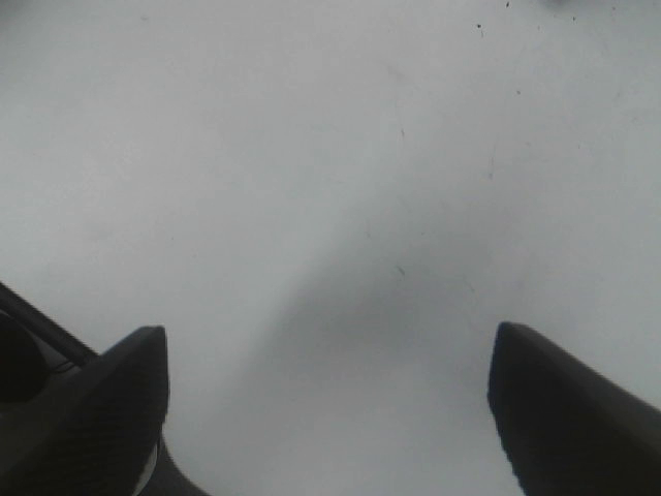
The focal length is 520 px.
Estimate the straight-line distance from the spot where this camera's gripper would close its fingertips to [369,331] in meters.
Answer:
0.177

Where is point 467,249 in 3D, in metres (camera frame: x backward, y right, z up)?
(-0.305, 0.081, -0.013)

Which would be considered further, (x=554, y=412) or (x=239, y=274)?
(x=239, y=274)

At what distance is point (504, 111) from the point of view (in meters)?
0.313

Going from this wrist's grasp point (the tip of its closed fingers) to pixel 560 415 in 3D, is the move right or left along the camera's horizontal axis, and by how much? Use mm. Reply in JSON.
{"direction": "right", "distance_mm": 40}

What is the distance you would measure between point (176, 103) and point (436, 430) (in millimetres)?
234

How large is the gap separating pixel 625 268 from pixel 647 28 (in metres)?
0.154

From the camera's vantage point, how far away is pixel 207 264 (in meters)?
0.281

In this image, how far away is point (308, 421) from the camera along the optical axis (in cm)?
28.6

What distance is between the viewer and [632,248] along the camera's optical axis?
0.323 meters

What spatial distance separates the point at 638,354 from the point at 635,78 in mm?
173

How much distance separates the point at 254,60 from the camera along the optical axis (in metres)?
0.288

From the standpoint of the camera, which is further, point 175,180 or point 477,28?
point 477,28

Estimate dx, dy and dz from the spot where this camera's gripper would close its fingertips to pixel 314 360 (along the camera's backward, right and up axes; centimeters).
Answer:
(-16.8, -0.9, -4.3)

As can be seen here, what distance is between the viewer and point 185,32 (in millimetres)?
283

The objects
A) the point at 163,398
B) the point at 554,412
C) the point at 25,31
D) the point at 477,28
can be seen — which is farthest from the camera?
the point at 477,28

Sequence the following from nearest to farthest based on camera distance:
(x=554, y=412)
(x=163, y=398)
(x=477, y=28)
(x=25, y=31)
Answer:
(x=554, y=412) → (x=163, y=398) → (x=25, y=31) → (x=477, y=28)

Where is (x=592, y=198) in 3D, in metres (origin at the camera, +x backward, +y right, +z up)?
(-0.320, 0.161, 0.018)

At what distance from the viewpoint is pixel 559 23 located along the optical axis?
0.321m

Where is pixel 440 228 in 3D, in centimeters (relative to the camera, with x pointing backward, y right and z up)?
(-30.3, 6.5, -0.1)

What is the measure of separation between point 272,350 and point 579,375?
0.698 feet

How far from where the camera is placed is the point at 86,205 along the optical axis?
0.275 meters

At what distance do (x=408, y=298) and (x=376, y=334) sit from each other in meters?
0.028

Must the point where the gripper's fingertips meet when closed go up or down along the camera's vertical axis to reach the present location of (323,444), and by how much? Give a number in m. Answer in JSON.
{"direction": "down", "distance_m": 0.089}

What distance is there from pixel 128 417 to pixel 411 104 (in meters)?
0.248

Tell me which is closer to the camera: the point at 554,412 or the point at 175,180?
the point at 554,412

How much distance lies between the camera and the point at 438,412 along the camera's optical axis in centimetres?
29.8
